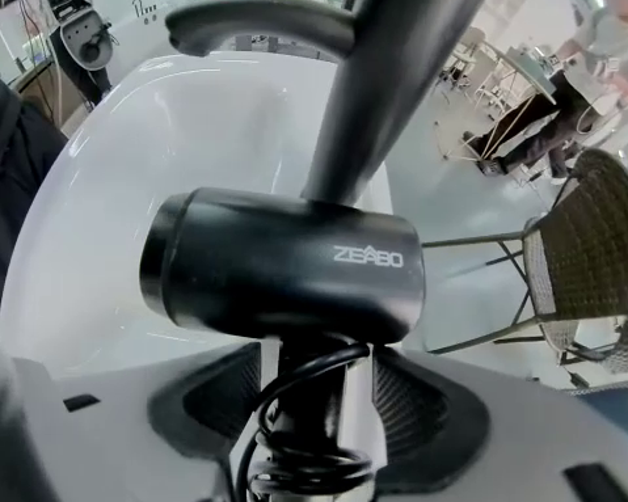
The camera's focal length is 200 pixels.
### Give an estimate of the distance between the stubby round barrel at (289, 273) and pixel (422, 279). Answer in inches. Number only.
2.6

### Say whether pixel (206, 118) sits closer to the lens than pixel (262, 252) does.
No

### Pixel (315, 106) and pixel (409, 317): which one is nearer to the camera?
pixel (409, 317)

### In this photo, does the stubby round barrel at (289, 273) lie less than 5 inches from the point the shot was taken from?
Yes

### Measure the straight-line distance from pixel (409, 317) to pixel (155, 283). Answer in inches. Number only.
5.0

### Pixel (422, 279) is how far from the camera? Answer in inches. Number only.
3.7

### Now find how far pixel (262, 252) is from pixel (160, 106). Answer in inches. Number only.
11.2

